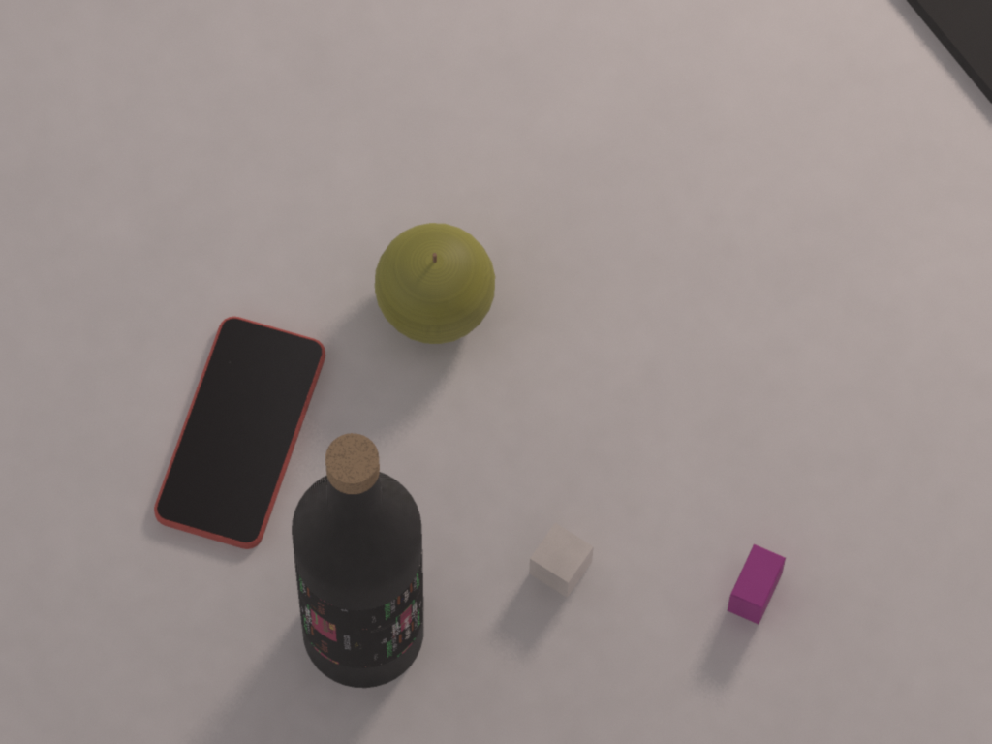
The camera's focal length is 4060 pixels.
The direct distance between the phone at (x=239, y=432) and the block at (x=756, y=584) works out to 34 centimetres.
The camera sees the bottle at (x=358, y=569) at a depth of 234 centimetres.
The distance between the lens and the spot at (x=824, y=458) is 259 centimetres.
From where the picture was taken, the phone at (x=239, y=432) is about 258 centimetres away.
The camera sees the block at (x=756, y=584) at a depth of 252 centimetres.
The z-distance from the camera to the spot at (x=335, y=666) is 249 centimetres.
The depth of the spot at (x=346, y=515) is 230 centimetres.
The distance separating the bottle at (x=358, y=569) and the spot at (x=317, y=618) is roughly 10 centimetres.
